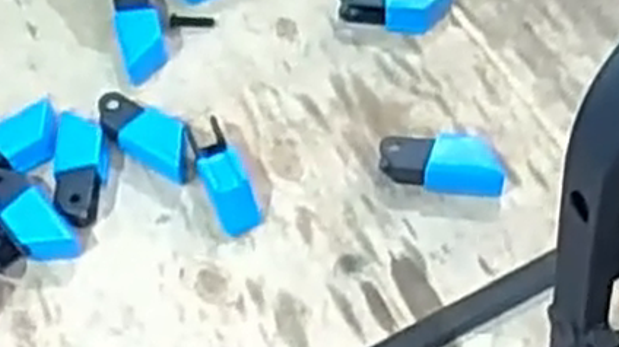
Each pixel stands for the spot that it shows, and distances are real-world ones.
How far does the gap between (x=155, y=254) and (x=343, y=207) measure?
0.138 metres

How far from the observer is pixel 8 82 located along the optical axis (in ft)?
2.725

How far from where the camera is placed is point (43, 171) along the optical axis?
29.91 inches

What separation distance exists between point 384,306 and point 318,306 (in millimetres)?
44

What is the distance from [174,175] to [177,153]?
0.052 feet

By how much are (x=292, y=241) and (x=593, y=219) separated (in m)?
0.293

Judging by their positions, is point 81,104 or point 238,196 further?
point 81,104

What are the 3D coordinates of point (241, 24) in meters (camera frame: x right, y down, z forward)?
(-0.055, -0.120, 0.852)

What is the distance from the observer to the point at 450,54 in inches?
32.74

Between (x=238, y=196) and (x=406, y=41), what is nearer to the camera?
(x=238, y=196)

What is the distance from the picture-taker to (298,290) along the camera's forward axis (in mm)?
710

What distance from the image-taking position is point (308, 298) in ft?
2.320

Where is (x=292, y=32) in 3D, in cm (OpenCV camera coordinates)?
(-1.4, -11.2, 84.8)

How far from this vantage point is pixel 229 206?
28.81 inches

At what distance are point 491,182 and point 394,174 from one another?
69 millimetres

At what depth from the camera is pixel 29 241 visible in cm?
71.8

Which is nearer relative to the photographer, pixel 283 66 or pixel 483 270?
pixel 483 270

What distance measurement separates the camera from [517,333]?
68.3cm

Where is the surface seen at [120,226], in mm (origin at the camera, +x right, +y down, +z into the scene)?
(-136, 38, 749)

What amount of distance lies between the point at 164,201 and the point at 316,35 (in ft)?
0.630

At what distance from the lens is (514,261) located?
71.3 centimetres
